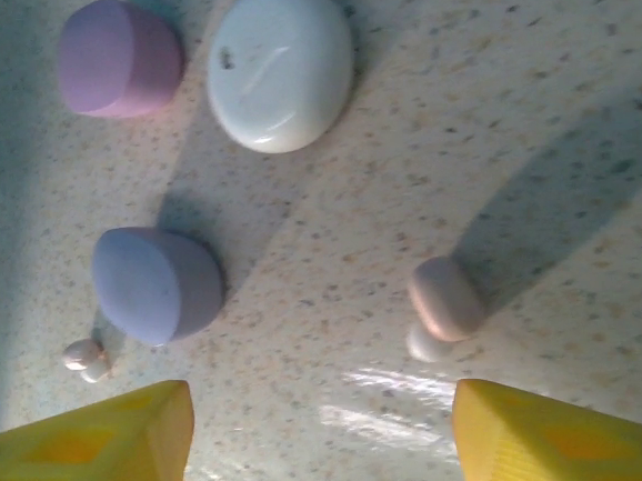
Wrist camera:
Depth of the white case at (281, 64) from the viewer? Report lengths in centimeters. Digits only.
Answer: 11.7
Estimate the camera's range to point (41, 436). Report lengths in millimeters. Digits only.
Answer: 67
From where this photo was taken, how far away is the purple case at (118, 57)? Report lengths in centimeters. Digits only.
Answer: 15.4
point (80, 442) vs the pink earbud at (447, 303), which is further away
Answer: pink earbud at (447, 303)
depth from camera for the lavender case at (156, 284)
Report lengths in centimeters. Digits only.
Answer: 15.1
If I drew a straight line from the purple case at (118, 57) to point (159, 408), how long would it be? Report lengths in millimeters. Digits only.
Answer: 131
